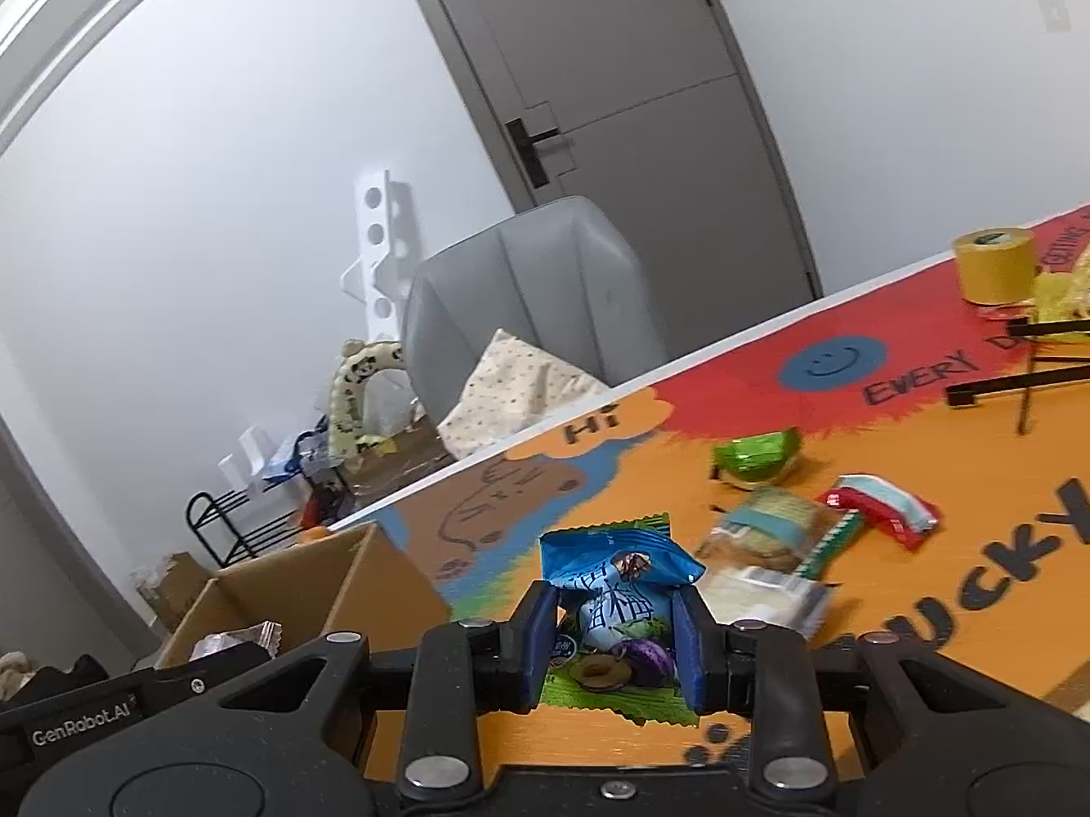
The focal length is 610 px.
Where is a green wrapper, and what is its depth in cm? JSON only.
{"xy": [757, 459], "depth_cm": 36.7}
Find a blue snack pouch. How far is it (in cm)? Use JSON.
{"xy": [616, 577], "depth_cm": 13.8}
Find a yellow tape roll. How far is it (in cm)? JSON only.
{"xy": [998, 264], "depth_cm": 42.9}
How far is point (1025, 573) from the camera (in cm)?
24.1
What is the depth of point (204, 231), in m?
1.662
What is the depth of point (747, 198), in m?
1.905
